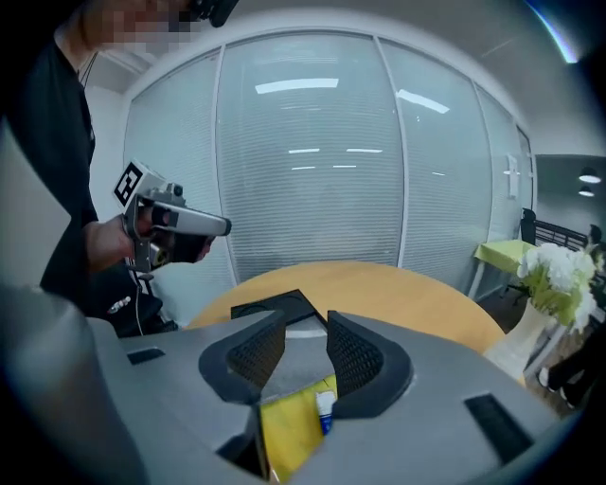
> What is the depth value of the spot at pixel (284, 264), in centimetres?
about 87.2 centimetres
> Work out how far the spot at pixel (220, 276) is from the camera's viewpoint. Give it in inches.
about 34.5 inches
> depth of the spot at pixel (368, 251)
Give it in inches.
about 33.1 inches
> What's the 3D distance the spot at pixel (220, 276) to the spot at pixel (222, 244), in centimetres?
about 23.2 centimetres
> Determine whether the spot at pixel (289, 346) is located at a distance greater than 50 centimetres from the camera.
no
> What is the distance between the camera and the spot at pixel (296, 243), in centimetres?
about 83.6 centimetres
